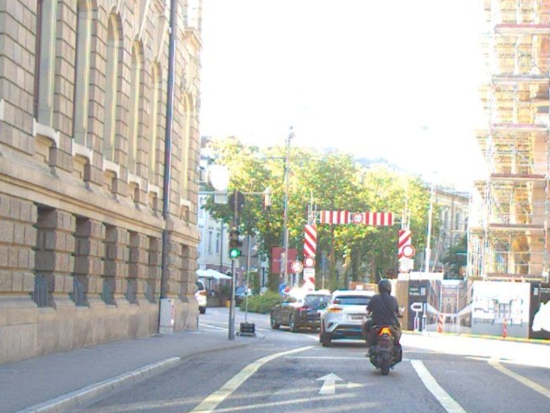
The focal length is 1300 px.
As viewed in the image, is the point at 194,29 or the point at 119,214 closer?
the point at 119,214

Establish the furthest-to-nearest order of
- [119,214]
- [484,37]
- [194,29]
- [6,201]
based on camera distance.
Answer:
1. [484,37]
2. [194,29]
3. [119,214]
4. [6,201]

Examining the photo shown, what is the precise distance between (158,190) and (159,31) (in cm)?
429

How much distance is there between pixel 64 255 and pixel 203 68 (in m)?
18.2

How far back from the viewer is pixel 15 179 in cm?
2196

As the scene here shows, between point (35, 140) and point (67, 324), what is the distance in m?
3.98

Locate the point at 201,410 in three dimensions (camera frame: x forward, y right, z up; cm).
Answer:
(1667, -94, -248)

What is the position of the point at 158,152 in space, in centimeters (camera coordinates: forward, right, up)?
(3899, -342, 152)

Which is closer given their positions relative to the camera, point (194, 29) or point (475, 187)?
point (194, 29)

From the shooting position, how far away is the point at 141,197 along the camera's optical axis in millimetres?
35529

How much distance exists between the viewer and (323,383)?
21394 millimetres

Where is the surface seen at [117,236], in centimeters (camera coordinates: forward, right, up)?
(3207, -382, -70)

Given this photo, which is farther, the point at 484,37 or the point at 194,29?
the point at 484,37

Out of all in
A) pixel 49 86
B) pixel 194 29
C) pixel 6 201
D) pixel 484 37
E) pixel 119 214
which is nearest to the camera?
pixel 6 201

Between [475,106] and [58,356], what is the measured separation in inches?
1442

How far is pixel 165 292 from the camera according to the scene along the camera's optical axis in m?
39.5

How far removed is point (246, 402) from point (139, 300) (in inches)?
695

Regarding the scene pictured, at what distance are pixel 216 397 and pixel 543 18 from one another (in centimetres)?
4146

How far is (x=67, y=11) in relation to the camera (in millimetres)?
26303

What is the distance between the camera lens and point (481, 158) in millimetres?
65990

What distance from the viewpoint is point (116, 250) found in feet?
105

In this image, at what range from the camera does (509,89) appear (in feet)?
189

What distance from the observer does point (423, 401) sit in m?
18.2
